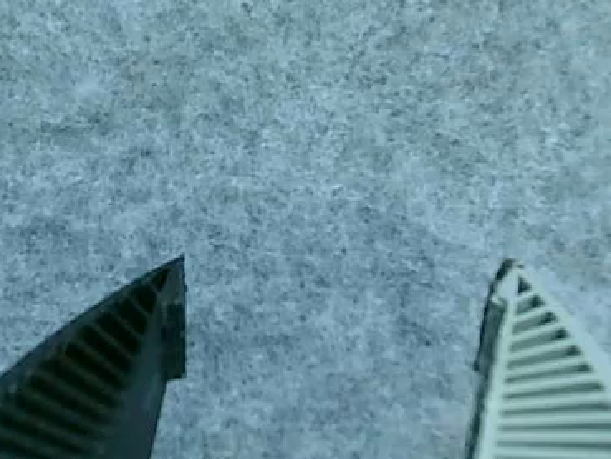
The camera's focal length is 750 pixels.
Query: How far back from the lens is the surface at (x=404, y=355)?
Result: 137 mm.
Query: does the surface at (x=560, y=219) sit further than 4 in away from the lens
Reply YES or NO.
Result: YES.
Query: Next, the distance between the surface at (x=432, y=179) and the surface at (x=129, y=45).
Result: 60 mm.
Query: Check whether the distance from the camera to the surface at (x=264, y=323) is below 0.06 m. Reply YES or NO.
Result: NO.
